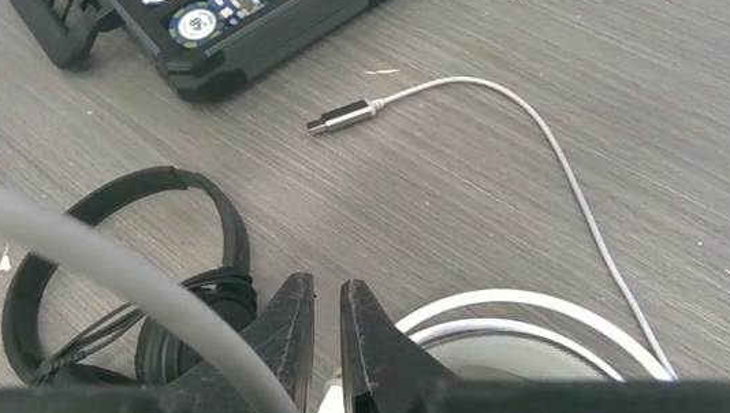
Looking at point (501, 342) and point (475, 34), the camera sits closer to point (501, 342).
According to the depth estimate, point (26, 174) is 41.4 cm from the camera.
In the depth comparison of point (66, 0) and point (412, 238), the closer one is point (412, 238).
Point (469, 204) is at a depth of 38.2 cm.
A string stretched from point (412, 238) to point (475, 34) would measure 17.6 cm.
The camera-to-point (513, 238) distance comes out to 36.9 cm.
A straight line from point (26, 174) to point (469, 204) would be 31.3 cm long.
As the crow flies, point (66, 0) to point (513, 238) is 39.8 cm.
